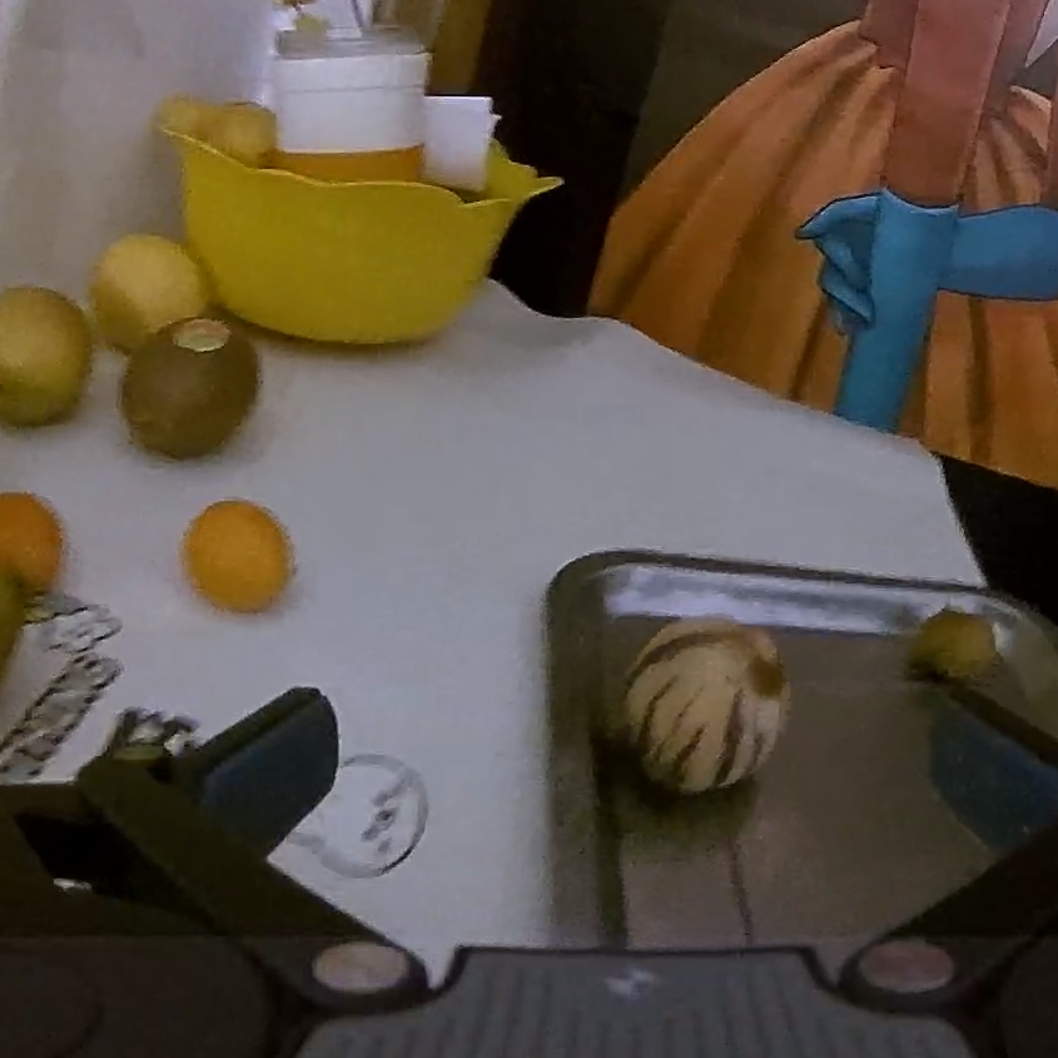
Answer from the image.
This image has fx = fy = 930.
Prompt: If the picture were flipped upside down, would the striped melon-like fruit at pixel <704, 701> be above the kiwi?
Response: Yes.

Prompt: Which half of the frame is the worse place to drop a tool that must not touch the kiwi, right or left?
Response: Left.

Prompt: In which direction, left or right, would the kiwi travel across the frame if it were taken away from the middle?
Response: Left.

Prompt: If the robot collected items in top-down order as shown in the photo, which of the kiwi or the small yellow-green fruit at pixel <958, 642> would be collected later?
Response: The small yellow-green fruit.

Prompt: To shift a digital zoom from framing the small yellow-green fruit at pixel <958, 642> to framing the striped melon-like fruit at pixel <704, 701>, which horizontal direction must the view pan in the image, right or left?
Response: Left.

